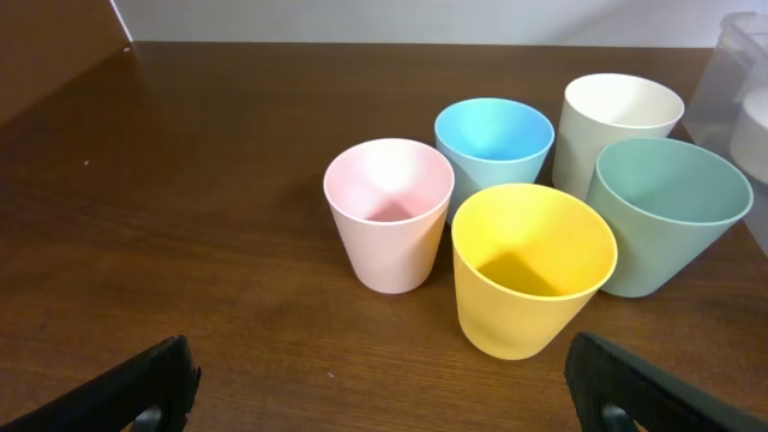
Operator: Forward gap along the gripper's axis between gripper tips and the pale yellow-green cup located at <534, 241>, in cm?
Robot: Around 13.1 cm forward.
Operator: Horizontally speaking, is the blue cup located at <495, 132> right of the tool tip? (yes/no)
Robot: Yes.
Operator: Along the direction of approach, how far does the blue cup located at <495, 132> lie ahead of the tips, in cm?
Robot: 22.1 cm ahead.
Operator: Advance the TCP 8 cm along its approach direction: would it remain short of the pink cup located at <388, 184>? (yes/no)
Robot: Yes.
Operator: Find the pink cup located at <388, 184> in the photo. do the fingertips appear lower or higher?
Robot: The fingertips are lower in the photo.
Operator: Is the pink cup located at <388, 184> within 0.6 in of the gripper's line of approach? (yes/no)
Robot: No.
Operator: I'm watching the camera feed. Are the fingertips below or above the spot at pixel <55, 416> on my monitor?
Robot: In the photo, the fingertips are above the spot at pixel <55, 416>.
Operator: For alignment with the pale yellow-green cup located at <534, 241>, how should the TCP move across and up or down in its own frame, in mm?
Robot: In the end effector's frame, pointing the fingers straight at the pale yellow-green cup located at <534, 241> calls for a shift of 89 mm to the right and 43 mm down.
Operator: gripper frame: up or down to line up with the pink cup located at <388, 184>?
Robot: In the gripper's own frame, pointing straight at the pink cup located at <388, 184> requires the gripper to move down.
